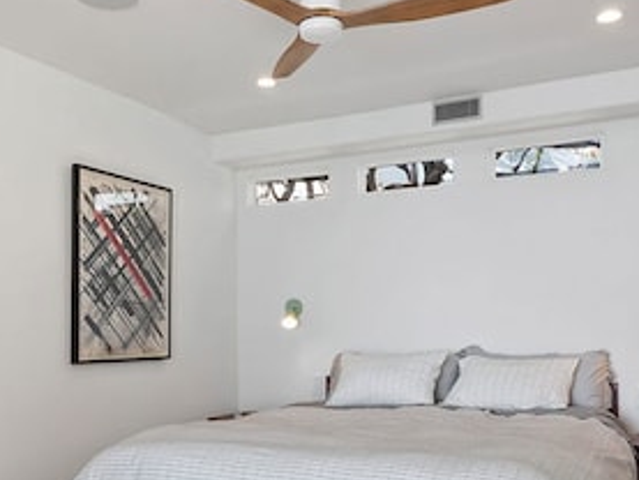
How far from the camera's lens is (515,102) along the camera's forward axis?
4.31 m

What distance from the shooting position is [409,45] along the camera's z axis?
3.69 metres

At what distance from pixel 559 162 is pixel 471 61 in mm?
963

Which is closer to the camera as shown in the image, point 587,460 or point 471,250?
point 587,460

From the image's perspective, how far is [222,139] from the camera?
17.0 ft

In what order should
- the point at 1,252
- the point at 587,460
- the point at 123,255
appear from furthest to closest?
1. the point at 123,255
2. the point at 1,252
3. the point at 587,460

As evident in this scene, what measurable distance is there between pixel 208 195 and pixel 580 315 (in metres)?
2.53

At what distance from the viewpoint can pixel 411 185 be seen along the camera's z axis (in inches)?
192

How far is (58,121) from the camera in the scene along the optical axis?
4.01 metres

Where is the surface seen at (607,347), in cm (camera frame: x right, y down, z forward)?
(162, 61, 416)

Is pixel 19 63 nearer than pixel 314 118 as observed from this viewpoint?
Yes

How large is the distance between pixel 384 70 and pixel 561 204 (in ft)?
4.34

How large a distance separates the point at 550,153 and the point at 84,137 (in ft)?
8.80

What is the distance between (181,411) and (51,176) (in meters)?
1.70

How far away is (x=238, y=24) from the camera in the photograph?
3427 millimetres

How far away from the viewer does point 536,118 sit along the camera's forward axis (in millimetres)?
4282

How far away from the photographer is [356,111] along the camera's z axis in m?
4.72

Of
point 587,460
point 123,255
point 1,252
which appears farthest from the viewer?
point 123,255

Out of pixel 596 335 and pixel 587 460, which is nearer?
pixel 587 460

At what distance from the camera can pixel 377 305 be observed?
4.85m

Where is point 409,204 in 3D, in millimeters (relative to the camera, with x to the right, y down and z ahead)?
(577, -215, 4843)

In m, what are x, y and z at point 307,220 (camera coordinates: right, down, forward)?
(-0.08, -0.12, 5.17)

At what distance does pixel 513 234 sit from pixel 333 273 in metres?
1.22
